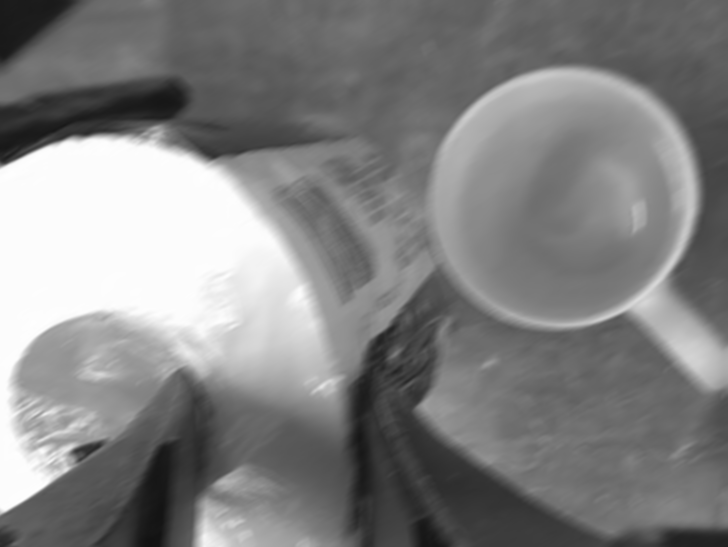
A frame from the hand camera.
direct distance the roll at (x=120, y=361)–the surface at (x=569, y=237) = 9.5 in.
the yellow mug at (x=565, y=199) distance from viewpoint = 13.4 in.
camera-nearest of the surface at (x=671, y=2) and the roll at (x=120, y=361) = The roll at (x=120, y=361).
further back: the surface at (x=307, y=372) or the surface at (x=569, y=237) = The surface at (x=569, y=237).
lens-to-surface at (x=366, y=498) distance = 5.4 in.
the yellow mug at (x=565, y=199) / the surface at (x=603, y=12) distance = 3.2 in.
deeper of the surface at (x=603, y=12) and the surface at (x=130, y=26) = The surface at (x=130, y=26).
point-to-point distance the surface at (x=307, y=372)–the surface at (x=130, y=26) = 14.1 in.
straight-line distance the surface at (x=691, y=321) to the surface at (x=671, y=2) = 6.2 in.
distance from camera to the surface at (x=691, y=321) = 9.6 in.
